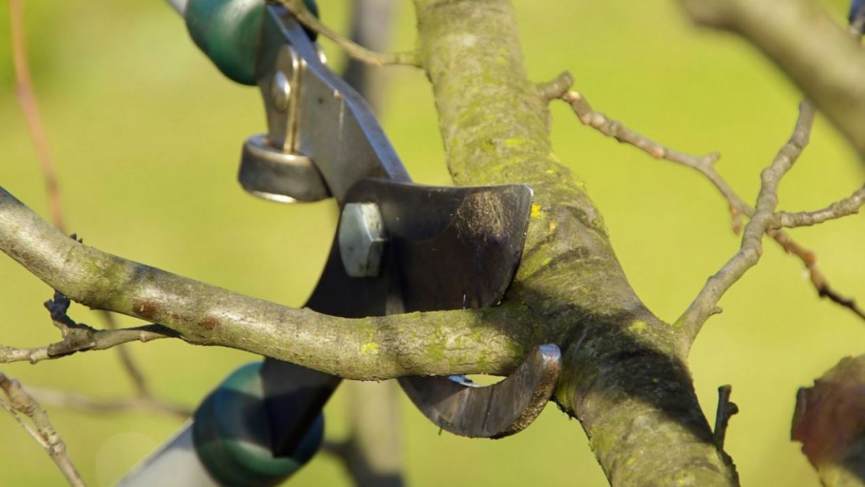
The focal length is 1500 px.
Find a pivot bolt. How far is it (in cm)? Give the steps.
Pixel: (361, 239)
Edge pixels: (361, 203), (363, 277)
Span in the image = sqrt((363 - 361)**2 + (277 - 203)**2) = 74 px
Physical span ~ 1.9 cm
Depth = focal length * physical span / span in the image = 1500 * 1.9 / 74 = 38.5 cm
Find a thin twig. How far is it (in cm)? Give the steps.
Pixel: (751, 229)
Edge pixels: (688, 341), (813, 108)
Span in the image = sqrt((813 - 688)**2 + (341 - 108)**2) = 264 px
Physical span ~ 6.3 cm
Depth = focal length * physical span / span in the image = 1500 * 6.3 / 264 = 35.8 cm
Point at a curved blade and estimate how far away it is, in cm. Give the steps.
Pixel: (488, 400)
Edge pixels: (420, 410), (555, 382)
Span in the image = sqrt((555 - 420)**2 + (410 - 382)**2) = 138 px
Physical span ~ 3.0 cm
Depth = focal length * physical span / span in the image = 1500 * 3.0 / 138 = 32.6 cm
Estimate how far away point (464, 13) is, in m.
0.440
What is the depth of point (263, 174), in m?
0.440
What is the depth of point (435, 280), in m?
0.361
